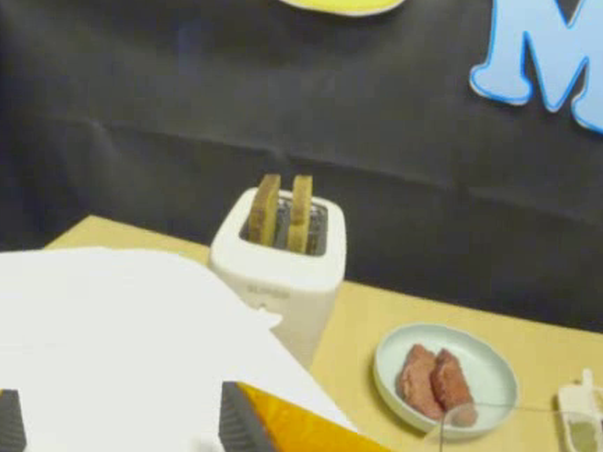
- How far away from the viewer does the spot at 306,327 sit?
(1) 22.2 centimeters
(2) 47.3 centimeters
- 2
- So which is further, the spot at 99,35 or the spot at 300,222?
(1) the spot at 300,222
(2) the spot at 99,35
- 2
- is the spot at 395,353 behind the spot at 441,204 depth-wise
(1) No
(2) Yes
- 1
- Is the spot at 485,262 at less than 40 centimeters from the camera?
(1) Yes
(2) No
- 2
